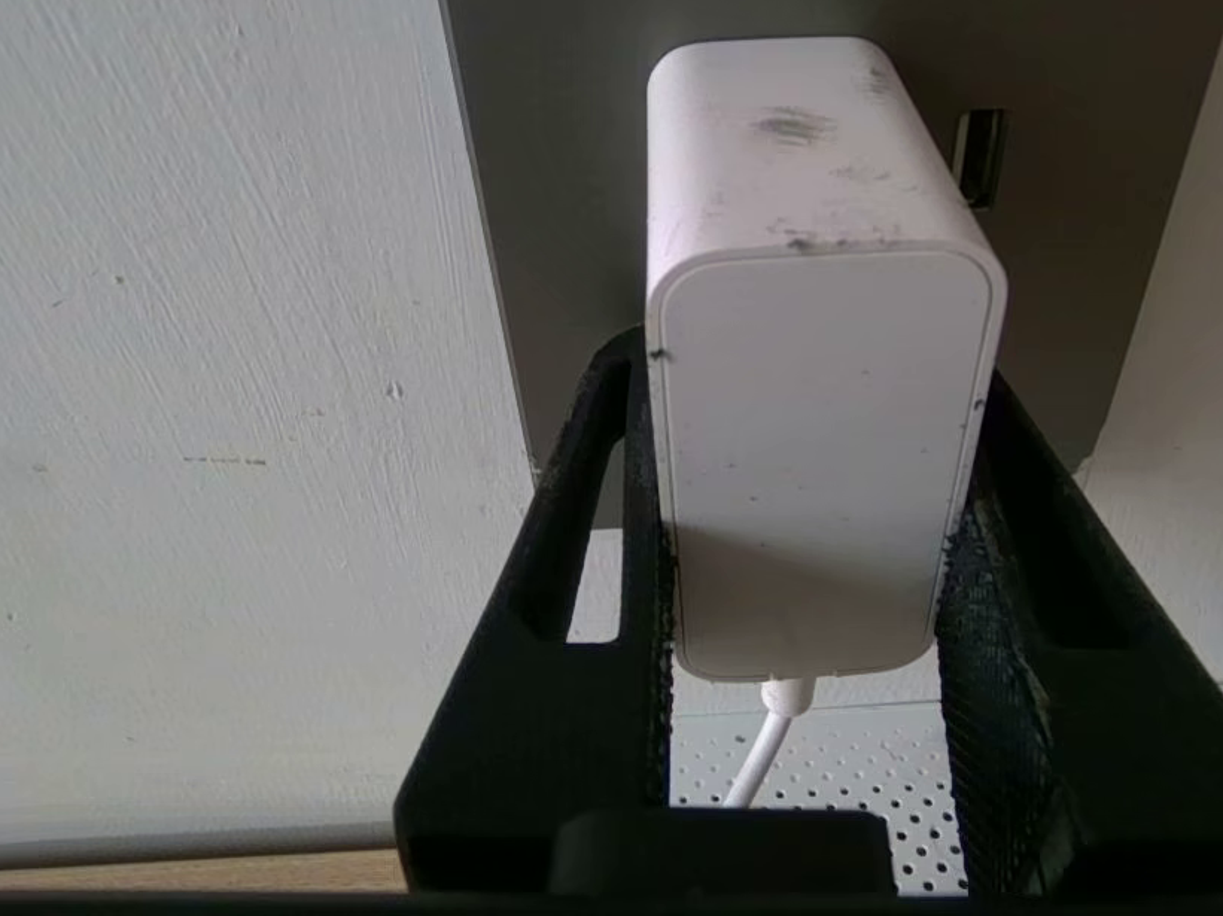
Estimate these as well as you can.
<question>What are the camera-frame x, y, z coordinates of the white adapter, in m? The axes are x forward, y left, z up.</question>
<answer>(0.081, -0.010, 0.011)</answer>
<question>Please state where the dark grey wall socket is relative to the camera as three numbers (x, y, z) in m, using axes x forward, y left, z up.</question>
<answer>(0.110, -0.038, 0.044)</answer>
